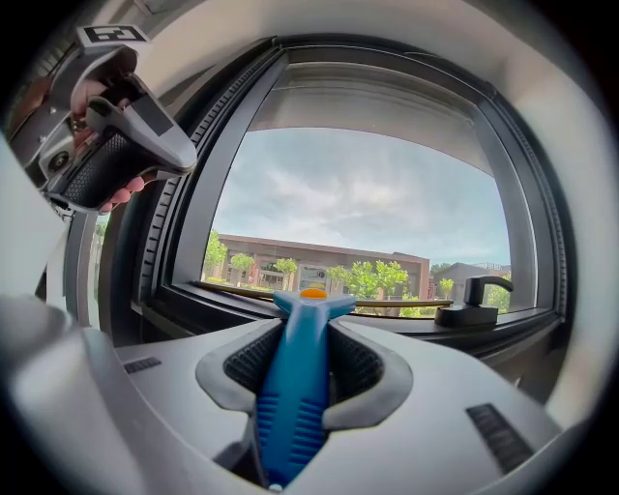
**Question:** What's the depth of the spot at x=170, y=242 in this frame? Round it. Reply in plain English.
**Answer:** Depth: 0.15 m.

**Question:** What's the depth of the spot at x=421, y=272 in this frame? Round it. Reply in plain English.
**Answer:** Depth: 0.31 m.

**Question:** What's the depth of the spot at x=225, y=146 in this frame? Round it. Reply in plain English.
**Answer:** Depth: 0.19 m.

**Question:** What's the depth of the spot at x=424, y=270 in this frame? Round it. Reply in plain English.
**Answer:** Depth: 0.30 m.

**Question:** What's the depth of the spot at x=414, y=230 in this frame? Round it. Reply in plain English.
**Answer:** Depth: 0.31 m.

**Question:** What's the depth of the spot at x=334, y=201 in this frame? Round it. Reply in plain English.
**Answer:** Depth: 0.35 m.

**Question:** Find the distance between the spot at x=247, y=330 and the camera. Round it. Reply in plain English.
**Answer:** Maybe 0.08 m.

